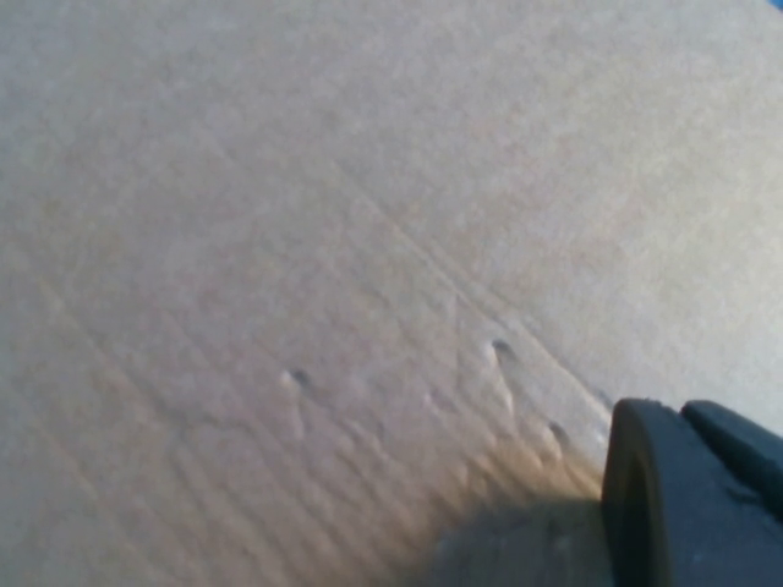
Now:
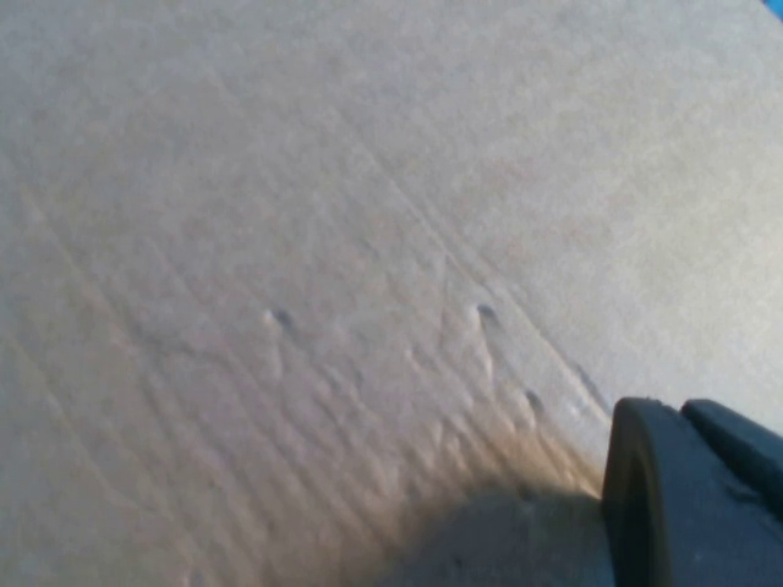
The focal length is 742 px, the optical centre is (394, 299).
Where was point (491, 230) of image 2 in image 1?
[499, 263]
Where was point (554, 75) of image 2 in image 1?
[550, 98]
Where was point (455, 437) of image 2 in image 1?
[481, 478]
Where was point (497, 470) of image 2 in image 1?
[527, 507]
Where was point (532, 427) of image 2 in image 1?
[559, 459]
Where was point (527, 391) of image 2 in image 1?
[551, 424]
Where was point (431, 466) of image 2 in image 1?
[459, 511]
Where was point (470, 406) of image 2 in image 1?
[494, 445]
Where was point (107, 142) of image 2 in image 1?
[118, 224]
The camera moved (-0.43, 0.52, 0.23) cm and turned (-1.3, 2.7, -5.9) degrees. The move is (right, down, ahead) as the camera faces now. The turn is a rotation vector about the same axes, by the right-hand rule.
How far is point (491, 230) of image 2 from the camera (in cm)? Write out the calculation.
Same point in image 1: (499, 263)
Lens distortion: small
With the camera's turn undone = (499, 263) rotated by (1.3, -2.7, 5.9) degrees = (468, 256)
Parallax in y = 256 - 230 = 26 px
Pixels from centre = 256 - 299 = -43 px
Depth = (focal length * move down - pixels from centre * move ahead) / parallax = (742 * 0.52 - (-43) * 0.23) / 26 = (385.84 - (-9.89)) / 26 = 395.73 / 26 = 15.2 cm
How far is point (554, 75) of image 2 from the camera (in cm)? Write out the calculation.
Same point in image 1: (550, 98)
Lens distortion: small
With the camera's turn undone = (550, 98) rotated by (1.3, -2.7, 5.9) degrees = (535, 97)
Parallax in y = 97 - 75 = 22 px
Pixels from centre = 97 - 299 = -202 px
Depth = (focal length * move down - pixels from centre * move ahead) / parallax = (742 * 0.52 - (-202) * 0.23) / 22 = (385.84 - (-46.46)) / 22 = 432.3 / 22 = 19.7 cm
